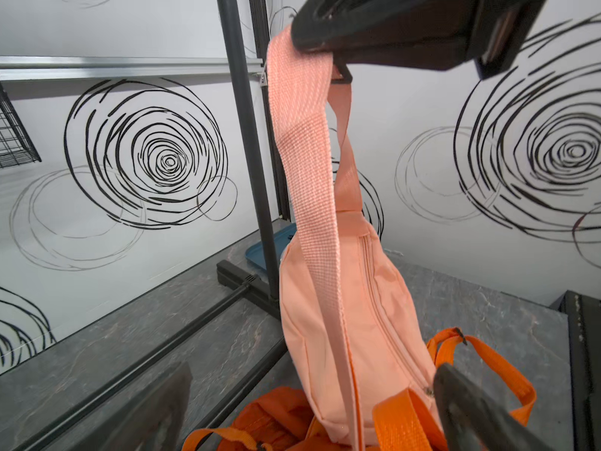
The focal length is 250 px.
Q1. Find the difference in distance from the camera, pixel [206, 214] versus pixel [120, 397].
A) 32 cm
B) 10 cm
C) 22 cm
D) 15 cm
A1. A

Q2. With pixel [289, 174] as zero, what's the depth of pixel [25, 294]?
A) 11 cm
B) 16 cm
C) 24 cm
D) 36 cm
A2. D

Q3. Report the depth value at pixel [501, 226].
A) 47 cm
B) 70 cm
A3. A

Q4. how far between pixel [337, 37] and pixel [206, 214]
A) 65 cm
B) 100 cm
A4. A

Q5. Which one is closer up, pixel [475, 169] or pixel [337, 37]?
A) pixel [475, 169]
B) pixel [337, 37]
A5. B

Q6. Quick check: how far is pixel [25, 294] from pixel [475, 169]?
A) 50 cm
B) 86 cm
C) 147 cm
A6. B

